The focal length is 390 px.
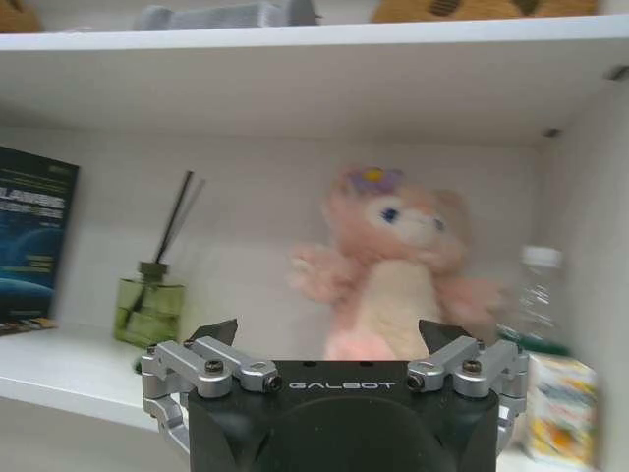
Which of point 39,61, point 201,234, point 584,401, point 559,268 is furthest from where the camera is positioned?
point 201,234

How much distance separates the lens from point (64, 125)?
0.611 metres

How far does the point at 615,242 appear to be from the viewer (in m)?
0.283

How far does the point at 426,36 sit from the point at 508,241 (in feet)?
0.963

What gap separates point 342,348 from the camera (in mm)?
328

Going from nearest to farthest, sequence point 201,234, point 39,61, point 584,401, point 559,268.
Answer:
point 584,401 → point 559,268 → point 39,61 → point 201,234

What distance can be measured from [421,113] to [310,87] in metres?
0.133

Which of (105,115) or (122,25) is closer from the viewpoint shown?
(105,115)

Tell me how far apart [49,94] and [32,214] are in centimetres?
18.8

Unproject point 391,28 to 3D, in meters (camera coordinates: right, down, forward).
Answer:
(0.067, -0.169, 0.304)

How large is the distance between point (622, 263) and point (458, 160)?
0.265 m

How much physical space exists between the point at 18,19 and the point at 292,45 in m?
0.538

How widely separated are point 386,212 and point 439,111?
13.2cm

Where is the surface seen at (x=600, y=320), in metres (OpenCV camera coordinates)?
(0.226, 0.063, 0.292)

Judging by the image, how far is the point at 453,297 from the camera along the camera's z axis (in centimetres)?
40.1

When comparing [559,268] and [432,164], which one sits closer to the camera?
[559,268]

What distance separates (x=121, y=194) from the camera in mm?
603

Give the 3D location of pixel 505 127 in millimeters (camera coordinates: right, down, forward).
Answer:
(233, -132, 448)

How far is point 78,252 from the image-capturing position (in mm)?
614

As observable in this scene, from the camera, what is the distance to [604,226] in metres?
0.300

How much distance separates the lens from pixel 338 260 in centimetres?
40.9

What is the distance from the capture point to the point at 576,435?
0.958ft
